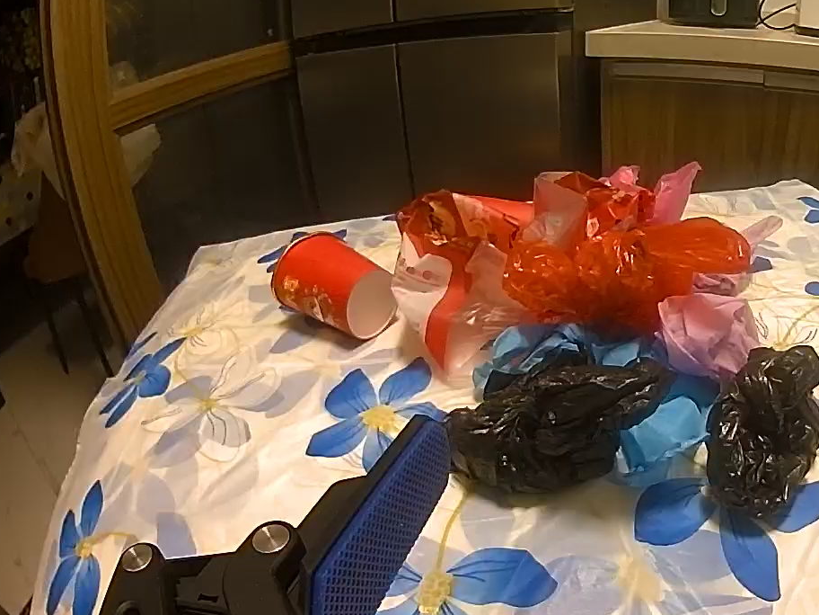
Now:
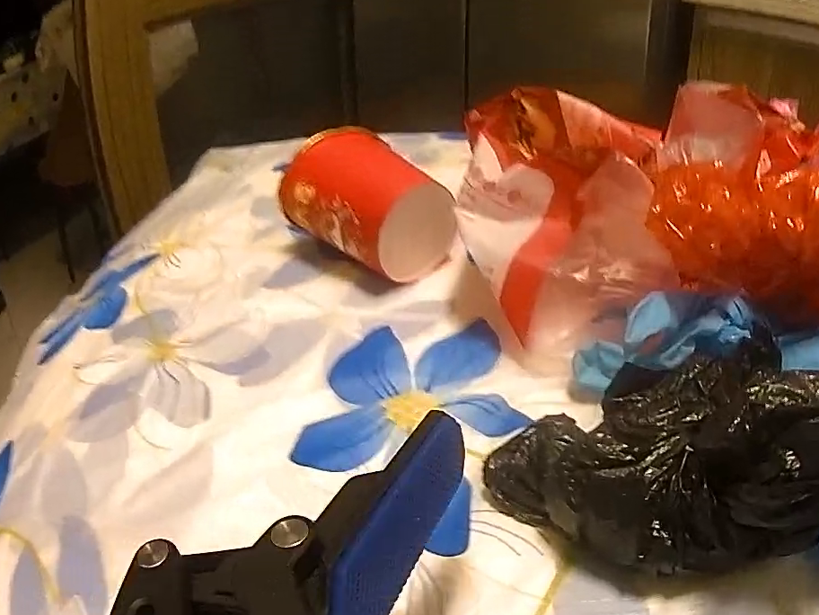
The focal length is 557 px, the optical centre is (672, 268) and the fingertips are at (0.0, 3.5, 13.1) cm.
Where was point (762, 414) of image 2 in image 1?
[541, 392]
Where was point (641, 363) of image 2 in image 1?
[506, 370]
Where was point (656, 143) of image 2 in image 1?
[524, 220]
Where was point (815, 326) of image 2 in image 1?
[625, 337]
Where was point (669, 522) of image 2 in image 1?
[512, 457]
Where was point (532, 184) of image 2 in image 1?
[438, 266]
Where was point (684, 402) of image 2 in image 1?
[523, 390]
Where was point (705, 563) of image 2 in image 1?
[538, 482]
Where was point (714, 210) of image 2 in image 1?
[538, 272]
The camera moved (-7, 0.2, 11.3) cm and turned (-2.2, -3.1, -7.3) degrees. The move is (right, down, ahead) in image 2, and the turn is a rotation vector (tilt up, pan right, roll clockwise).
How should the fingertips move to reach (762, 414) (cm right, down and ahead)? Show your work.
Match in image 1: (541, 392)
Lens distortion: small
Corrected for the turn = (541, 392) rotated by (2.2, 3.1, 7.3) degrees = (560, 353)
Shift in x = 560 - 762 = -202 px
Pixels from centre = 560 - 672 = -112 px
Depth = (focal length * move right - pixels from centre * move ahead) / shift = (557 * (-7) - (-112) * 11.3) / (-202) = (-3899 - (-1265.6)) / (-202) = -2633.4 / (-202) = 13.0 cm
Right of the camera = (x - centre x) * depth / focal length = (762 - 672) * 13.0 / 557 = 2.1 cm
Down from the camera = (y - centre y) * depth / focal length = (414 - 268) * 13.0 / 557 = 3.4 cm
Offset = (right, down, depth) - fingertips = (2.1, 3.4, 13.0) - (0.0, 3.5, 13.1) = (2.1, -0.1, -0.1) cm
Between the fingers? maybe
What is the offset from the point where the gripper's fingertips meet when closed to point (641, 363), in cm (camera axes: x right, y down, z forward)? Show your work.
Match in image 1: (506, 370)
Lens distortion: too large to triangulate
Depth: about 17.5 cm
Right of the camera = (x - centre x) * depth / focal length = (641 - 672) * 17.5 / 557 = -1.0 cm
Down from the camera = (y - centre y) * depth / focal length = (363 - 268) * 17.5 / 557 = 3.0 cm
Offset = (right, down, depth) - fingertips = (-1.0, 3.0, 17.5) - (0.0, 3.5, 13.1) = (-1.0, -0.5, 4.4) cm
Between the fingers? no
